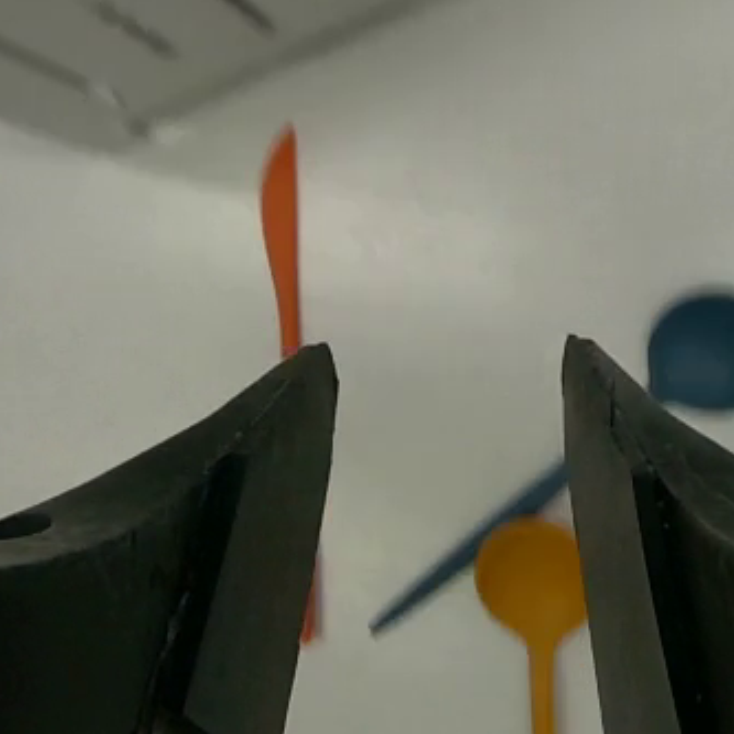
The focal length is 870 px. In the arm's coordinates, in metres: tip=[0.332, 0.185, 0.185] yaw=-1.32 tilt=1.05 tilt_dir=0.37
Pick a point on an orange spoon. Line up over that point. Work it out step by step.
Orange spoon: at (530, 565)
Going straight down, the gripper lands at: (565, 373)
Error right in the image ≈ -0.013 m
Error up in the image ≈ -0.064 m
Image right, in the arm's axes = (cos(yaw), sin(yaw)) = (cos(-1.32), sin(-1.32)) = (0.248, -0.969)
Image up, in the arm's axes = (-sin(yaw), cos(yaw)) = (0.969, 0.248)
Move = error right × image right + error up × image up = -0.013 × (0.248, -0.969) + (-0.064) × (0.969, 0.248) = (-0.065, -0.003) m
New position = tip + move = (0.332, 0.185) + (-0.065, -0.003) = (0.267, 0.182) m
Length of the move = √((-0.065)² + (-0.003)²) = 0.065 m
Already lined up (within 0.02 m)? 0.065 ≥ 0.02, so no
